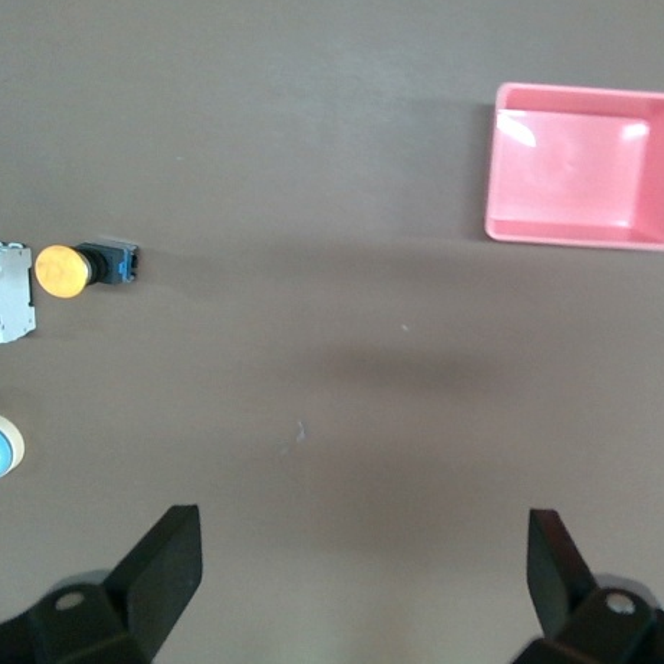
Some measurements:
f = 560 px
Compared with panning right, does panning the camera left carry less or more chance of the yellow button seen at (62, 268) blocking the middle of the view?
more
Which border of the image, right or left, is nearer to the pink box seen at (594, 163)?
right
